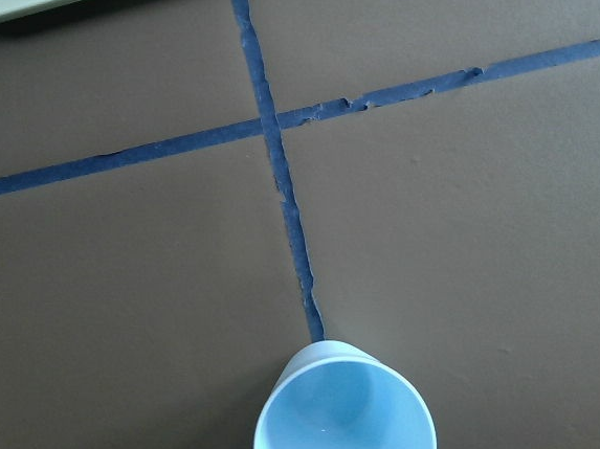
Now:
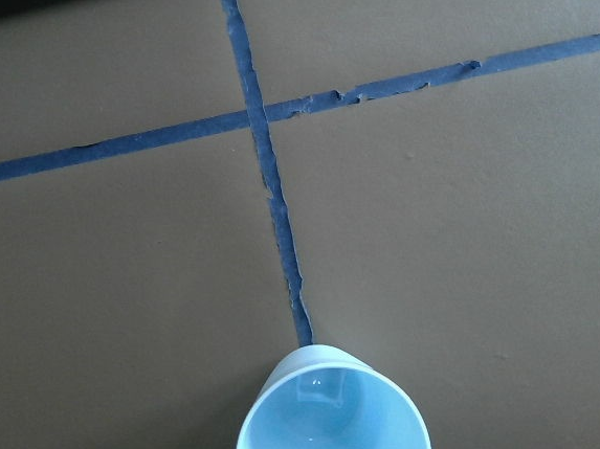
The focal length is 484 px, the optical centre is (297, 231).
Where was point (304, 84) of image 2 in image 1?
[314, 92]
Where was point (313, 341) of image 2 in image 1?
[325, 337]
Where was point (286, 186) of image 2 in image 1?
[298, 190]
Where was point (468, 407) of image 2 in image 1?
[473, 399]
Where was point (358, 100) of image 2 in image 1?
[366, 108]
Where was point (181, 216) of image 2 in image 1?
[199, 219]
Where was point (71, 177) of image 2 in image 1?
[96, 184]
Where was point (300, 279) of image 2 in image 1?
[311, 278]
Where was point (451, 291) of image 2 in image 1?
[456, 288]
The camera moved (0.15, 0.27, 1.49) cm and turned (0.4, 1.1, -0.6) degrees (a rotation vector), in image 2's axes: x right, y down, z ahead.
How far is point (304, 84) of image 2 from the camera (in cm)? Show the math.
In image 1: (314, 92)
Lens distortion: small
Without the rotation = (314, 92) rotated by (-0.4, -1.1, 0.6) degrees = (306, 96)
Shift in y = 96 − 84 = 12 px
Pixels from centre = 96 − 231 = -135 px
Depth = (focal length × move down − pixels from centre × move ahead) / shift = (484 × 0.27 − (-135) × 1.49) / 12 = (130.68 − (-201.15)) / 12 = 331.83 / 12 = 27.7 cm
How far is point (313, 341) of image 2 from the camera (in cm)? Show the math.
In image 1: (325, 337)
Lens distortion: small
Without the rotation = (325, 337) rotated by (-0.4, -1.1, 0.6) degrees = (315, 341)
Shift in x = 315 − 313 = 2 px, too small to triangulate
Depth ≈ 27.3 cm
